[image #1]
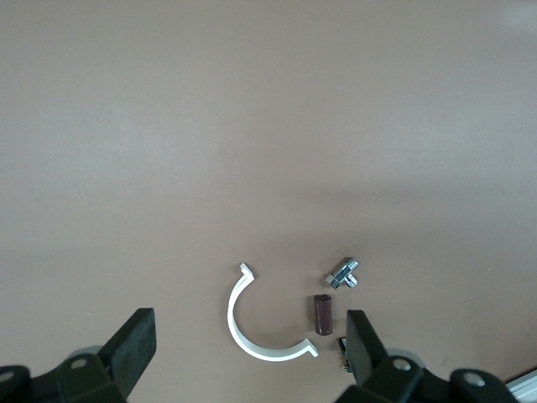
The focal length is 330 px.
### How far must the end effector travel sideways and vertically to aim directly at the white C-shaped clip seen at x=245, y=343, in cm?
3.3 centimetres to the left; 20.1 centimetres down

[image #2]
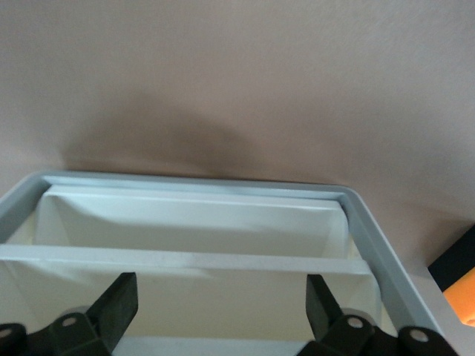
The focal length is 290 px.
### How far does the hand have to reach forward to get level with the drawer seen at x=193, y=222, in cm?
9.3 centimetres

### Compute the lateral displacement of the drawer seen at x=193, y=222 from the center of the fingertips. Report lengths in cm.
3.1 centimetres to the left

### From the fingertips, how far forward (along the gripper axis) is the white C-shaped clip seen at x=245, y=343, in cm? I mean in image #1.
36.2 centimetres

